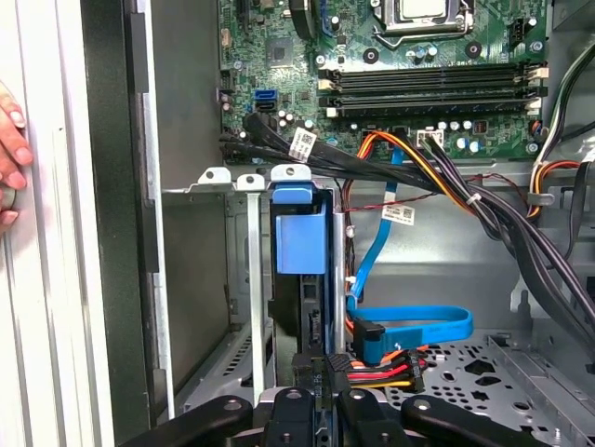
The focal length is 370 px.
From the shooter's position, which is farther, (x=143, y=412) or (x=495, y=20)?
(x=495, y=20)

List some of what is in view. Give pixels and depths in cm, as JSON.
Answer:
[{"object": "disk", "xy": [302, 242], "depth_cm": 16.2}]

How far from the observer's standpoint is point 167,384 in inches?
6.60

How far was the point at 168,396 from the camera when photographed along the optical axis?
168 millimetres

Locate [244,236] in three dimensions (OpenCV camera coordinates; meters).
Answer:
(-0.046, 0.006, 0.327)

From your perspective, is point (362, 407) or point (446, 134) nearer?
point (362, 407)

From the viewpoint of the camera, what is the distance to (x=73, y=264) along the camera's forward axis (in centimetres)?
35.8

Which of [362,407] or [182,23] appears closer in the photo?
[362,407]

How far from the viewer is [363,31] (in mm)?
282

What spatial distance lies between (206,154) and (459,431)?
0.231m

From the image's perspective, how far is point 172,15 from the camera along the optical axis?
8.38 inches

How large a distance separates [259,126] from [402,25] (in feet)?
0.448

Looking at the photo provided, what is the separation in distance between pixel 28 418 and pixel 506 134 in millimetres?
526

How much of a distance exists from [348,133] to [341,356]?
0.187m

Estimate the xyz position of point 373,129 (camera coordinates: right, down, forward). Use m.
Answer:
(0.059, -0.075, 0.279)

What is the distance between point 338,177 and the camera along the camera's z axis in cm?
23.8

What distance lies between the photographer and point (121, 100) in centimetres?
14.9

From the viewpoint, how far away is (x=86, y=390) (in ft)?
1.206
